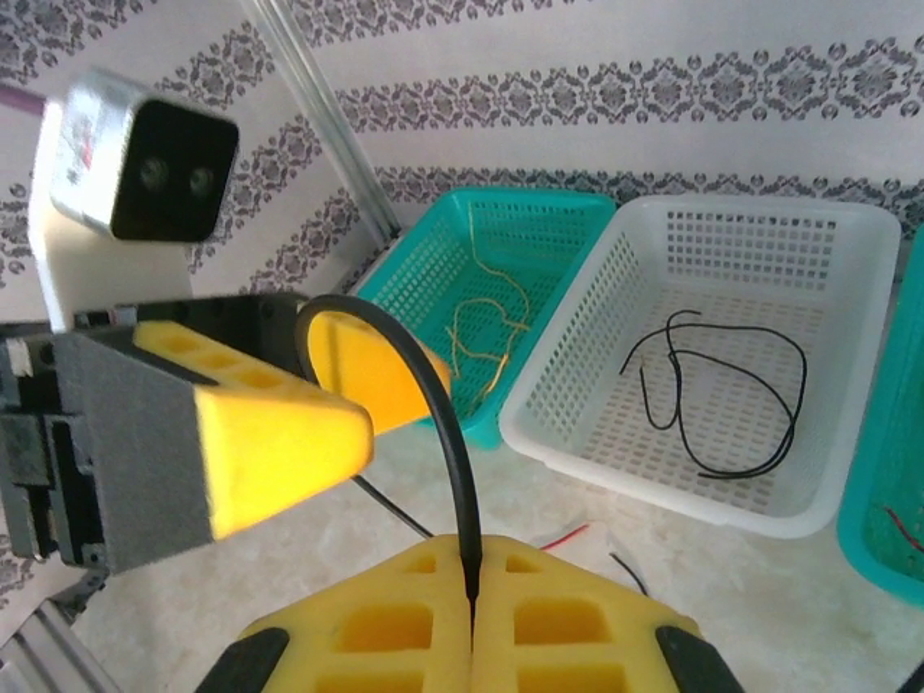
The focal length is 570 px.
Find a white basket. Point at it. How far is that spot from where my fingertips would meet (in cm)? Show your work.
Where the fingertips would meet: pixel (466, 567), depth ≈ 9.3 cm
White basket: pixel (800, 267), depth ≈ 58.1 cm
Ahead = object depth - fingertip depth = 58.1 - 9.3 = 48.8 cm
Right of the fingertips ≈ 34.8 cm
Down from the fingertips ≈ -12.3 cm
Total distance = √(ahead² + right² + down²) = √(48.8² + 34.8² + (-12.3)²) = 61.2 cm
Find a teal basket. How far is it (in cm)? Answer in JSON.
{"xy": [534, 234], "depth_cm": 75.7}
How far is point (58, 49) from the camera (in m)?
0.600
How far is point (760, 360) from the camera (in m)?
0.569
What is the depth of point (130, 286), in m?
0.180
